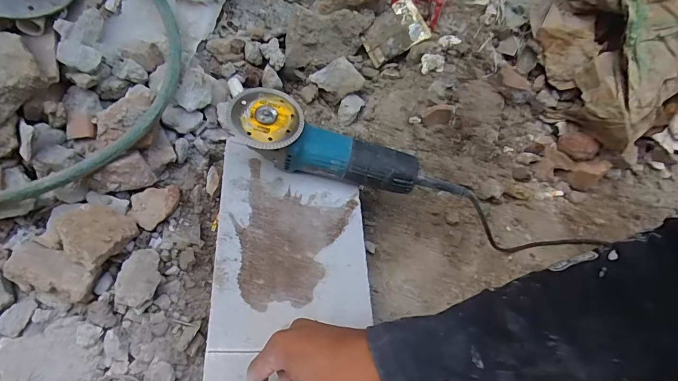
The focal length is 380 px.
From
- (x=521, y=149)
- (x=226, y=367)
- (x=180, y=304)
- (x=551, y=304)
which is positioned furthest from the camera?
(x=521, y=149)

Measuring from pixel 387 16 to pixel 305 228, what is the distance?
0.42 meters

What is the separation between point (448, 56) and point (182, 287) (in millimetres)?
577

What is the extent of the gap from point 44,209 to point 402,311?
1.686ft

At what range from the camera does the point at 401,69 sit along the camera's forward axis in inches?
28.69

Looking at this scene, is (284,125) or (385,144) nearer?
(284,125)

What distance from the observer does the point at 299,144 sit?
511mm

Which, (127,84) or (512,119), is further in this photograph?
(512,119)

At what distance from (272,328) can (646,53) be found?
0.75 m

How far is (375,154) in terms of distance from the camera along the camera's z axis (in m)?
0.54

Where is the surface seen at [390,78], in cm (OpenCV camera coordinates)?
(9.4, -20.8, 71.5)

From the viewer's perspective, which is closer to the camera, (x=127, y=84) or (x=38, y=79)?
(x=38, y=79)

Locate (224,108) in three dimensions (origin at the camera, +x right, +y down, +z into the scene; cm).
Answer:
(-17.7, -12.7, 58.0)

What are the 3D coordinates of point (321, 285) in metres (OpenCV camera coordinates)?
(-0.024, 0.120, 0.494)

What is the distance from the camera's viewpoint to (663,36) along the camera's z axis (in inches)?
27.50

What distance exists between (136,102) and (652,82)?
0.83 meters

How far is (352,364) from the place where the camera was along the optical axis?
31.0 centimetres

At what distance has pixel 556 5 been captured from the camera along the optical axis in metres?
0.74

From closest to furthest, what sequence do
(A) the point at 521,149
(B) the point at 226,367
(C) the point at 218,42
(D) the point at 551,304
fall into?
(D) the point at 551,304 < (B) the point at 226,367 < (C) the point at 218,42 < (A) the point at 521,149

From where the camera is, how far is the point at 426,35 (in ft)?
2.23

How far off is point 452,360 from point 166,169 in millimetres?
461

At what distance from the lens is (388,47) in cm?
69.1

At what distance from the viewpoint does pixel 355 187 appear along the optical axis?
1.861 ft
